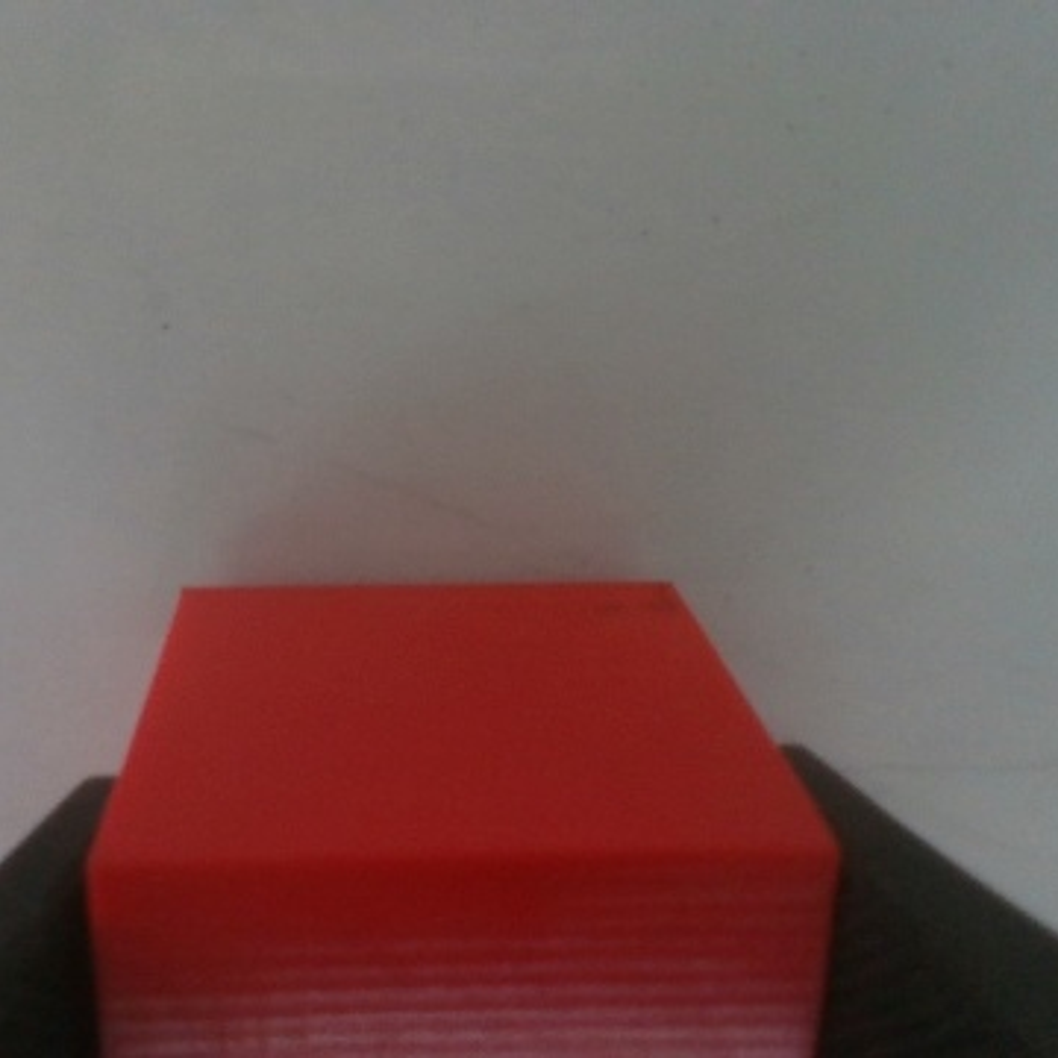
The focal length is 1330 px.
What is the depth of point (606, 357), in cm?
13.5
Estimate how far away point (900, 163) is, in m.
0.133
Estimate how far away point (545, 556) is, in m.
0.141
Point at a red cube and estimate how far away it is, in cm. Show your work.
Location: (465, 847)
Endpoints: (104, 821), (821, 821)
Apparent size = 821 − 104 = 717 px
Real size ≈ 5.2 cm
Distance from the camera = focal length × real size / apparent size = 1330 × 5.2 / 717 = 9.6 cm
